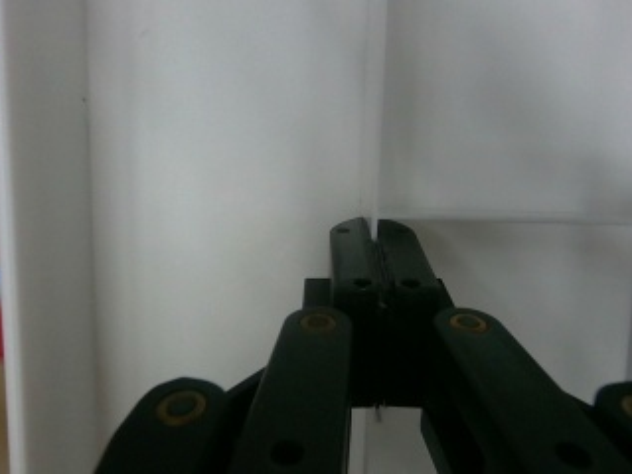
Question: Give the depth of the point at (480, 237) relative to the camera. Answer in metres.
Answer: 0.170 m

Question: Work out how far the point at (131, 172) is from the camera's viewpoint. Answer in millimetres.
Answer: 172 mm

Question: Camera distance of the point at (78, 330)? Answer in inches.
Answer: 6.6 in

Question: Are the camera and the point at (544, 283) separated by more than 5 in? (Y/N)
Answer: Y

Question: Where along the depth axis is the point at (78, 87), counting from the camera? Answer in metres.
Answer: 0.163 m

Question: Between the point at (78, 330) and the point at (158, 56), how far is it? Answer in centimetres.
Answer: 11.2 cm

